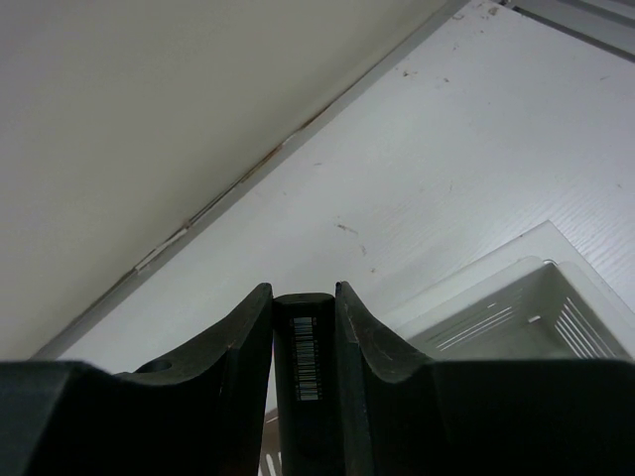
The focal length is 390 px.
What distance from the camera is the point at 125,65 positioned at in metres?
0.328

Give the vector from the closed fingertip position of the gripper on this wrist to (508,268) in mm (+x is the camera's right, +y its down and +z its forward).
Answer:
(83, -8, 11)

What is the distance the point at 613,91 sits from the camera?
1.000ft

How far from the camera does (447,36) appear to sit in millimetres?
401

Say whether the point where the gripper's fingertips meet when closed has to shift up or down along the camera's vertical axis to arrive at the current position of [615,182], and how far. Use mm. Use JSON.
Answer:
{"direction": "up", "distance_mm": 61}

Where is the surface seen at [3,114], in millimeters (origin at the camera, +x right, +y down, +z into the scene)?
(-252, -101, 310)

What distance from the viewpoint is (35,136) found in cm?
33.1

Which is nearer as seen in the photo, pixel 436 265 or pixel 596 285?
pixel 596 285

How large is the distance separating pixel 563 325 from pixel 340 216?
0.211 metres

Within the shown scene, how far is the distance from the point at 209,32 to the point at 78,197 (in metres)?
0.205

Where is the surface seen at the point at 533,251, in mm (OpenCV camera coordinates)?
(87, 4, 158)

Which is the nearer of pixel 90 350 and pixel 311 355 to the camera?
pixel 311 355

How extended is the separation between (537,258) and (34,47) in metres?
0.364

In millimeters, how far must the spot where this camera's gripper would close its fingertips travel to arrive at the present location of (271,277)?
231

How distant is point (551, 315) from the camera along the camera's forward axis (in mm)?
207

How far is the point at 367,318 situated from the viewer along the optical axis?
4.13 inches

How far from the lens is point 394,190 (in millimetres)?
355

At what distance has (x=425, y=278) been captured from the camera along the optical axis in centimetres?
31.1

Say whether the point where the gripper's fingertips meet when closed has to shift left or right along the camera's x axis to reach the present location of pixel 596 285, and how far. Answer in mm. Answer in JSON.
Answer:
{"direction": "right", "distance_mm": 109}

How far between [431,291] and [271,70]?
31.2 cm

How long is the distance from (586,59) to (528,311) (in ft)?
0.808

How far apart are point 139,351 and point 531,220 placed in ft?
1.287

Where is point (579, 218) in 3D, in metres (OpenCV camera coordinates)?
(0.187, -0.016, 0.279)

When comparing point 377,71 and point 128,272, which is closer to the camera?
point 377,71

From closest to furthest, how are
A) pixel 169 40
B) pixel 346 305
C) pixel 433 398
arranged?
pixel 433 398, pixel 346 305, pixel 169 40

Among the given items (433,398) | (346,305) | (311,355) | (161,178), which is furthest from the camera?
(161,178)

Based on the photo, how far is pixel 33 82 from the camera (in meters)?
0.305
